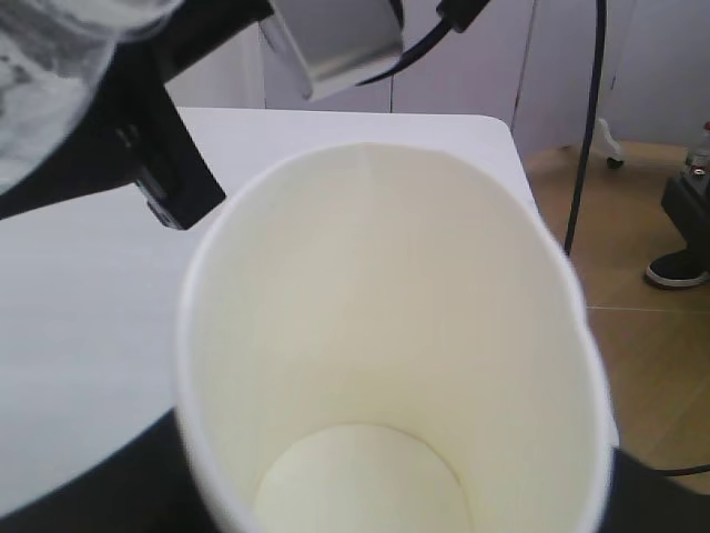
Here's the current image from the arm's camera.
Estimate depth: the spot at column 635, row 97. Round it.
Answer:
Roughly 72 in.
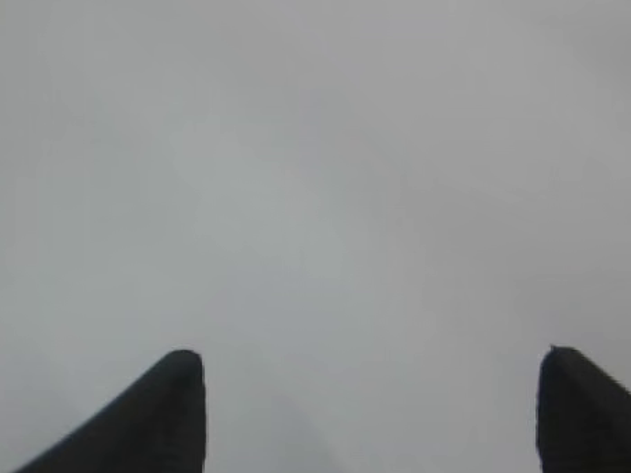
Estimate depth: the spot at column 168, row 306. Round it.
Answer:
Roughly 8 in.
